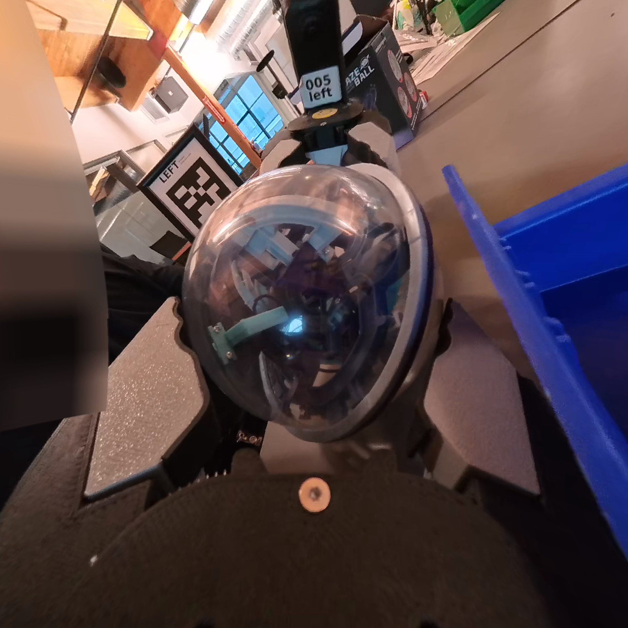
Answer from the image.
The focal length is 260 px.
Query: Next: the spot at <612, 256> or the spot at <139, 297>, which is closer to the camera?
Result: spot at <612, 256>
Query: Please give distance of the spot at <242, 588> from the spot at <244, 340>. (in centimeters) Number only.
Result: 8.4
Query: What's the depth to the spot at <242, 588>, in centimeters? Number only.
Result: 3.9
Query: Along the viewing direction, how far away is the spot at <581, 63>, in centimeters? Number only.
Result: 29.8
